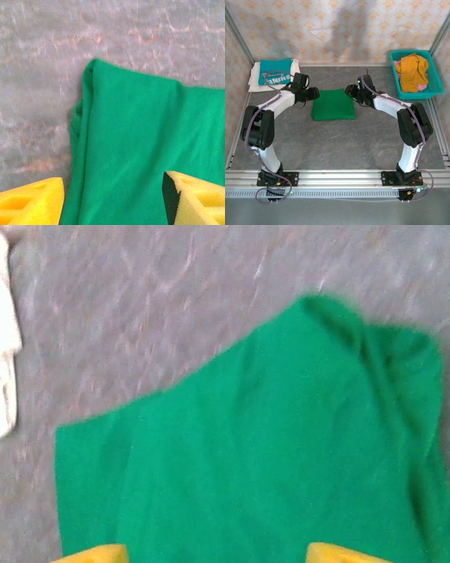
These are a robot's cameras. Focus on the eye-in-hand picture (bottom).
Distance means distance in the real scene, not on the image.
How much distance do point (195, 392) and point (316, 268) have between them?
0.084 m

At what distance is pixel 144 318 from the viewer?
0.272 m

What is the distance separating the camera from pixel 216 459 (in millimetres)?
202

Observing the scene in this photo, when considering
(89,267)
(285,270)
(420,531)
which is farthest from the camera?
(89,267)

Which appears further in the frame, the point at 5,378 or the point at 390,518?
the point at 5,378

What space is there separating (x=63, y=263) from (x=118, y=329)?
112 millimetres

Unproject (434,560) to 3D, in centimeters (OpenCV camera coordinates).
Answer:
(7.3, 5.8, 14.2)

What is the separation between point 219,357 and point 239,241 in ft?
0.216

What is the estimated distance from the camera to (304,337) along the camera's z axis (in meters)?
0.175

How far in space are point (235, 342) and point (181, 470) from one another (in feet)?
0.240

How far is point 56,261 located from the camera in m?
0.362

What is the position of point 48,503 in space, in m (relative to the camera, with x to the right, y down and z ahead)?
(-0.149, 0.093, 0.338)

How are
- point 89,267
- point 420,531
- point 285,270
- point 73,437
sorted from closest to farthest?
1. point 420,531
2. point 285,270
3. point 73,437
4. point 89,267

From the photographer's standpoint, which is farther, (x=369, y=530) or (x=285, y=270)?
(x=285, y=270)

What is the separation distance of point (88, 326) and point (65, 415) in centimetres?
7.5

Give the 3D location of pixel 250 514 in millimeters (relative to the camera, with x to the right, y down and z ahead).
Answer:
(11, 56, 187)

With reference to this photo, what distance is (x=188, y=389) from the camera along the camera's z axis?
0.219 m

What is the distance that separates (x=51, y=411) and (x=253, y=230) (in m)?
0.232

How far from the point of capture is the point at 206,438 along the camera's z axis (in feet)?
0.679

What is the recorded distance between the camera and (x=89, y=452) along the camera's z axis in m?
0.270

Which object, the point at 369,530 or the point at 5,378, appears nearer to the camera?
the point at 369,530

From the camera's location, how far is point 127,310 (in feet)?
0.937

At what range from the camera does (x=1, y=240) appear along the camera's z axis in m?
0.436
